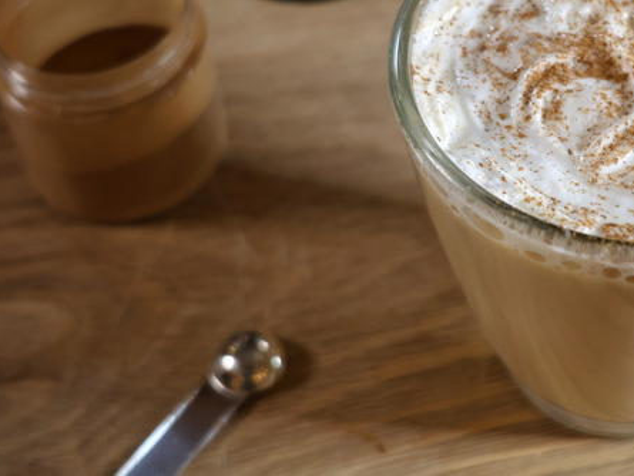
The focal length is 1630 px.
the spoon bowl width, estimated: 1.7 centimetres.
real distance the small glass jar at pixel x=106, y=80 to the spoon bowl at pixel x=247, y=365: 6.8 centimetres.
